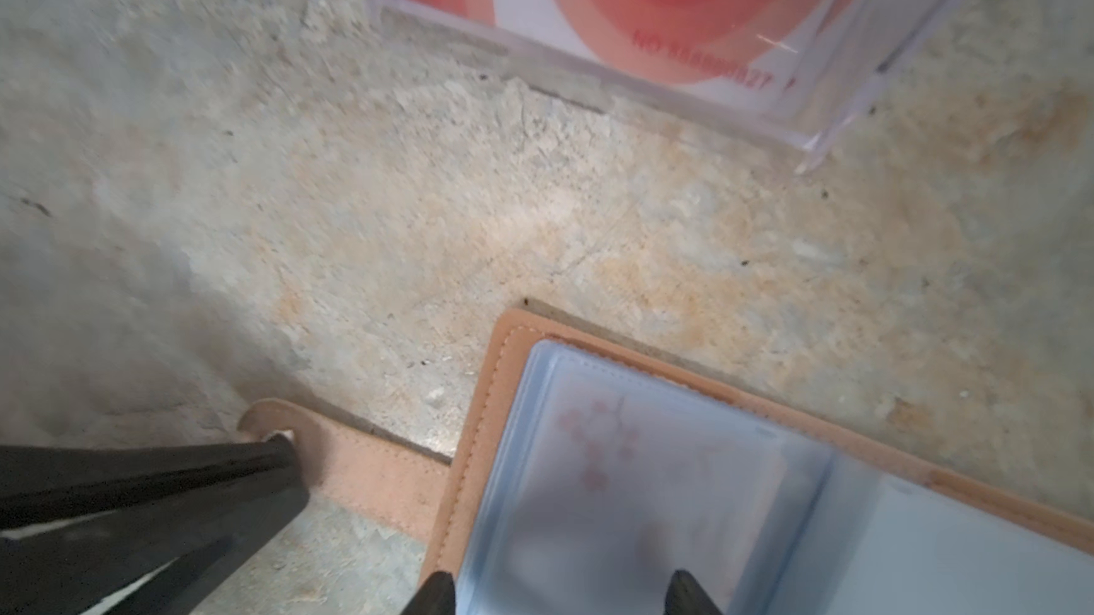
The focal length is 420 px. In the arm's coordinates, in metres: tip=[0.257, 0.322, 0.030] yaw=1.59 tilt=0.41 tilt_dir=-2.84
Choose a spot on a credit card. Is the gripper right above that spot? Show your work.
Credit card: pixel (598, 459)
Where the gripper would land: (564, 558)
Error right in the image: about 0.008 m
Error up in the image: about 0.024 m
Image right, in the arm's axes = (cos(yaw), sin(yaw)) = (cos(1.59), sin(1.59)) = (-0.019, 1.000)
Image up, in the arm's axes = (-sin(yaw), cos(yaw)) = (-1.000, -0.019)
Move = error right * image right + error up * image up = 0.008 * (-0.019, 1.000) + 0.024 * (-1.000, -0.019) = (-0.024, 0.008) m
New position = tip + move = (0.257, 0.322) + (-0.024, 0.008) = (0.233, 0.330) m
Length of the move = sqrt((-0.024)^2 + 0.008^2) = 0.025 m
Lined up (within 0.02 m)? 0.025 >= 0.02, so no
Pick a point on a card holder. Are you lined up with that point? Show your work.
Card holder: pixel (952, 569)
Where the gripper would land: (564, 558)
Error right in the image: about 0.090 m
Error up in the image: about 0.003 m
Image right, in the arm's axes = (cos(yaw), sin(yaw)) = (cos(1.59), sin(1.59)) = (-0.019, 1.000)
Image up, in the arm's axes = (-sin(yaw), cos(yaw)) = (-1.000, -0.019)
Move = error right * image right + error up * image up = 0.090 * (-0.019, 1.000) + 0.003 * (-1.000, -0.019) = (-0.005, 0.090) m
New position = tip + move = (0.257, 0.322) + (-0.005, 0.090) = (0.252, 0.412) m
Length of the move = sqrt((-0.005)^2 + 0.090^2) = 0.090 m
Lined up (within 0.02 m)? 0.090 >= 0.02, so no
